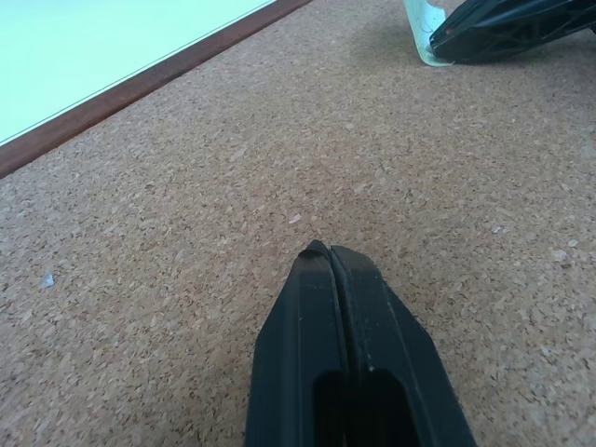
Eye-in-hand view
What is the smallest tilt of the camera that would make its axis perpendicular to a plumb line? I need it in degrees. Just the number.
50
